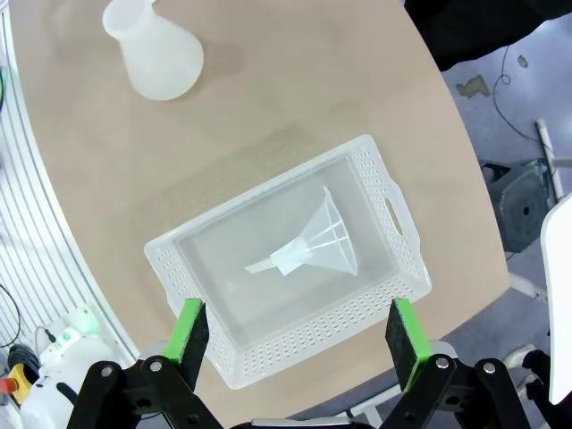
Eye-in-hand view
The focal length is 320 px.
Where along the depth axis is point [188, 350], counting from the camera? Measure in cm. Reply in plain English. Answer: About 10.5 centimetres.
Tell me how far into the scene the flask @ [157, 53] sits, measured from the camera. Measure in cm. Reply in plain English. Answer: It's roughly 28.6 centimetres from the lens.
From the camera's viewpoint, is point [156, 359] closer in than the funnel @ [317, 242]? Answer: yep
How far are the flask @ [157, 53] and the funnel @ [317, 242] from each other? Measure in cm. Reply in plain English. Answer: Best guess: 30.7 centimetres.
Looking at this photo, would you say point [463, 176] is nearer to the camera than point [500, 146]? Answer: yep
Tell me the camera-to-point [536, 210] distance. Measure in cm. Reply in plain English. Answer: Around 99.5 centimetres.
